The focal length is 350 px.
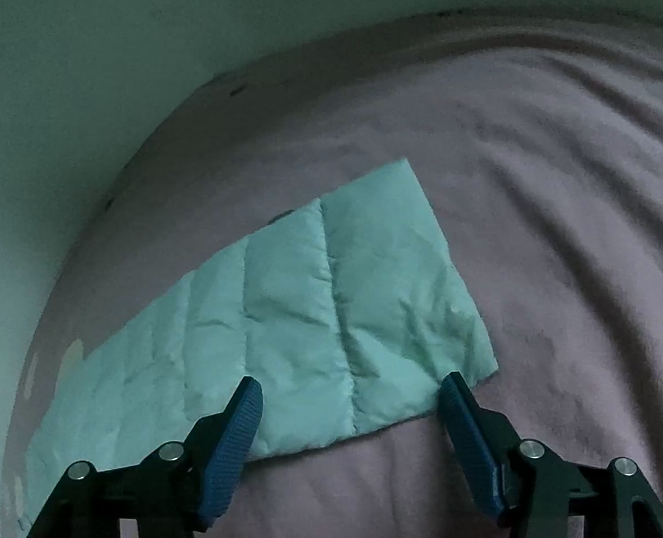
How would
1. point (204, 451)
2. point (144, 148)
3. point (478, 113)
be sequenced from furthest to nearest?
point (144, 148) > point (478, 113) > point (204, 451)

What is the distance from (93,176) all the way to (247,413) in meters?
0.75

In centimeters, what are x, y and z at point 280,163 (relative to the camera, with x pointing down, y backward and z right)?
(-8.2, -25.8, -4.0)

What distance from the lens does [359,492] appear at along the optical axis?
4.07 inches

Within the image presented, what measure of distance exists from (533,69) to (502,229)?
0.16m

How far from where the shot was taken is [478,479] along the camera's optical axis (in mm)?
68

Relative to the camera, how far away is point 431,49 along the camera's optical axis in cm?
26.9

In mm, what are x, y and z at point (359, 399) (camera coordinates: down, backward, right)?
(47, -119, 10)

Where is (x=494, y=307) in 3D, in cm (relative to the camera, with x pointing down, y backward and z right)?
(1.4, -11.7, 6.0)

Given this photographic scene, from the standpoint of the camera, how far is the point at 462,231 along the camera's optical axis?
0.14m

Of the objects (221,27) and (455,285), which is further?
(221,27)

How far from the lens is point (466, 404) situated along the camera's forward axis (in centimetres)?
8.8

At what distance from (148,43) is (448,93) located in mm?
748

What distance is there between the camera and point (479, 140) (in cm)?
17.0

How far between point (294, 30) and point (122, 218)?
408 mm

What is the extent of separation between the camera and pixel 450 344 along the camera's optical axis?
115mm

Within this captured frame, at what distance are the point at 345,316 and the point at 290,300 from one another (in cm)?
3.2

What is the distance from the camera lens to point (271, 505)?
0.12m

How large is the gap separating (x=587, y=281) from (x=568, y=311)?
0.01 m

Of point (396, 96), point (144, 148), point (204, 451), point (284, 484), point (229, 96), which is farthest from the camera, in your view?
point (144, 148)

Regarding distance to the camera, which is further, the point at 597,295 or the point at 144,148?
the point at 144,148

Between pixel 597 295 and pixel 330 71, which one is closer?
pixel 597 295

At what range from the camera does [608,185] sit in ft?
0.38
